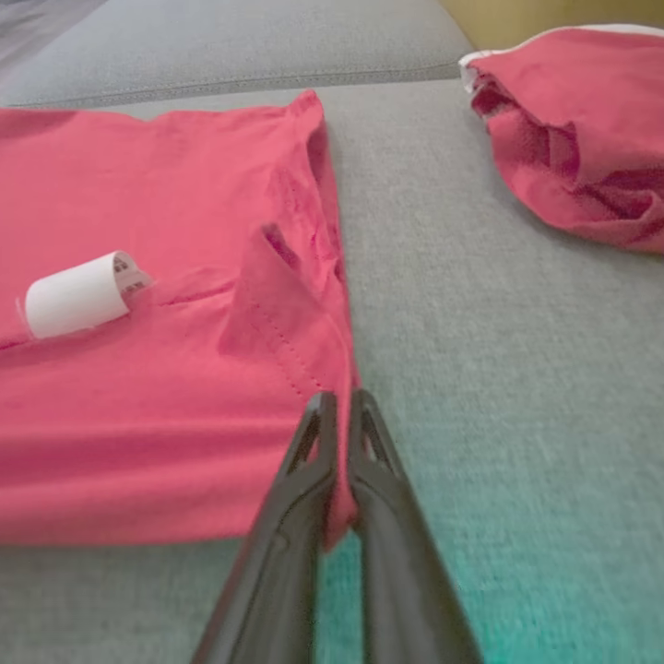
The white label is approximately 2 cm in width.
